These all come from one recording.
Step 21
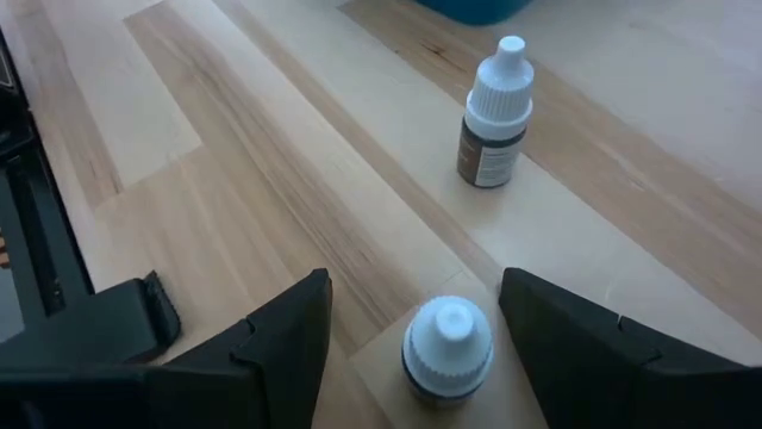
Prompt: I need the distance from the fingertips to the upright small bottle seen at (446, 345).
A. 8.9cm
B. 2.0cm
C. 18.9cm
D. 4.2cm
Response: D

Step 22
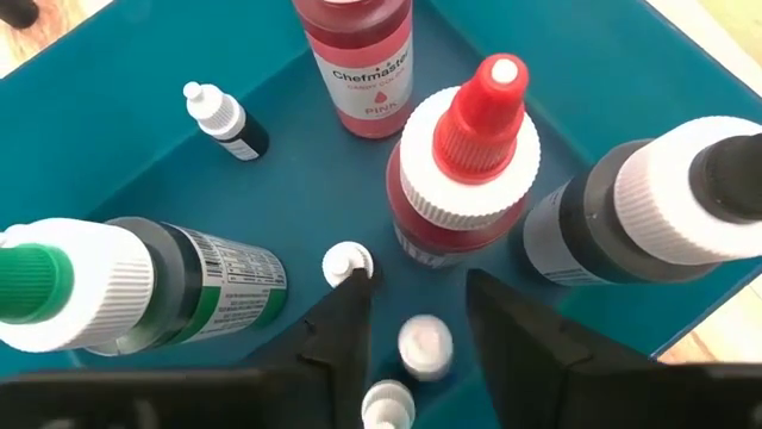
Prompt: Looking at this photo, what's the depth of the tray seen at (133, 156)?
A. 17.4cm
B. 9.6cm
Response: A

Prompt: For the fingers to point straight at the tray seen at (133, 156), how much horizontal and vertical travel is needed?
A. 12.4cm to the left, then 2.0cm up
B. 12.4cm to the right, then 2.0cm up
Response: A

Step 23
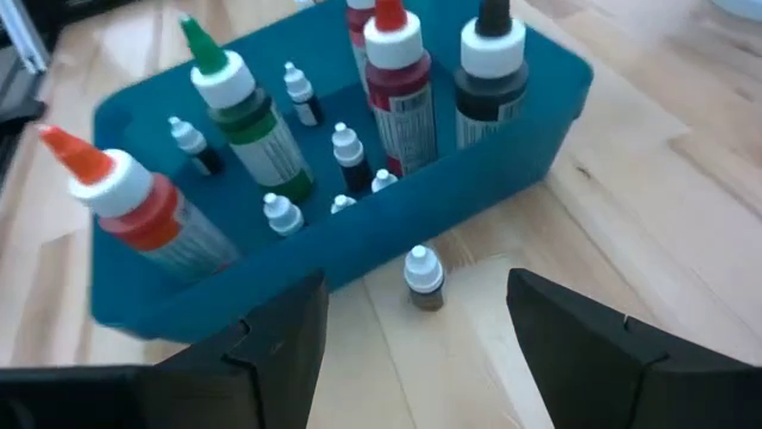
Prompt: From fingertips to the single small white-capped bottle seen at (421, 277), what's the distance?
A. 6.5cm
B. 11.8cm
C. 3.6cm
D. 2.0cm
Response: A

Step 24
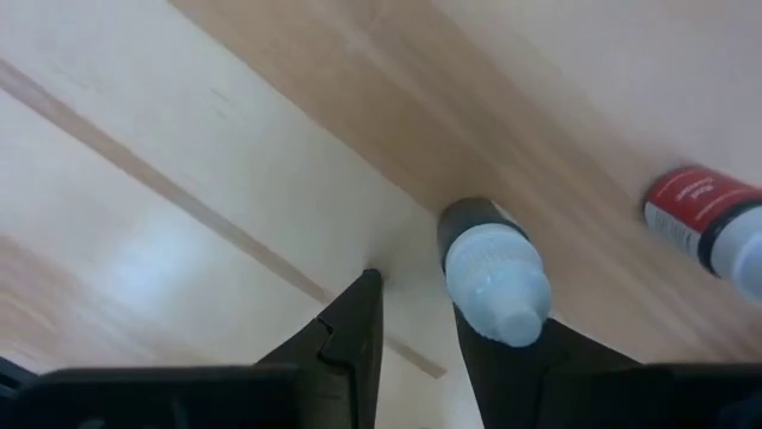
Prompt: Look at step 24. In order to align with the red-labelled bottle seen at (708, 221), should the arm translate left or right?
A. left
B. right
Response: B

